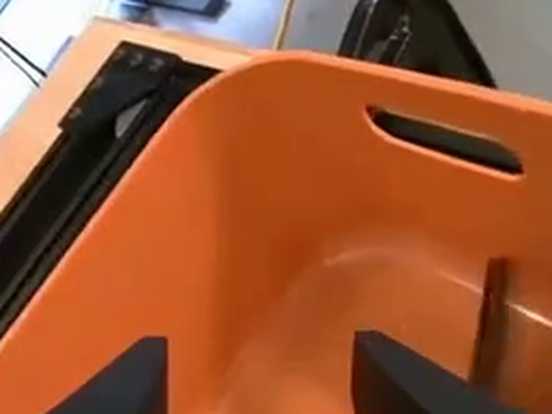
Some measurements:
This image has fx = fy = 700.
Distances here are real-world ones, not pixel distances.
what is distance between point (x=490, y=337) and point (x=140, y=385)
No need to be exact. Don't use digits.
Fourteen centimetres

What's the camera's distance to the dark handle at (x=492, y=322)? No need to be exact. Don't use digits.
Twenty centimetres

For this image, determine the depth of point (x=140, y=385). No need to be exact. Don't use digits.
Eight centimetres

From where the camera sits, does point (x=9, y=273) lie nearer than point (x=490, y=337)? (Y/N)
N

